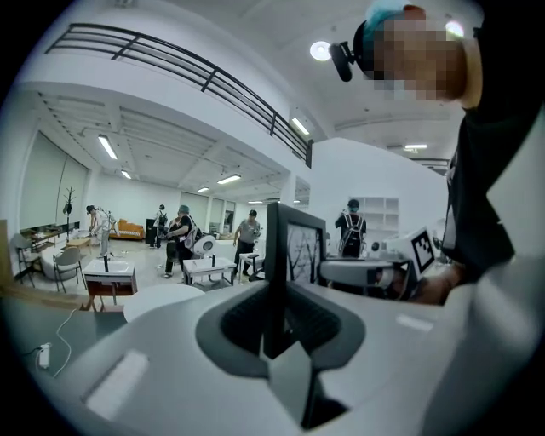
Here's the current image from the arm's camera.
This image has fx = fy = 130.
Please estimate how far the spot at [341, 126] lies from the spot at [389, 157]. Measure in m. 4.18
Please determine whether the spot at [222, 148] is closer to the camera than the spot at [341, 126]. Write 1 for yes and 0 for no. 1
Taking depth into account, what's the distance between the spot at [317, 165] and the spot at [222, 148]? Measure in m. 2.57
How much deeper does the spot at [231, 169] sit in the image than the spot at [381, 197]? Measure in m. 1.44
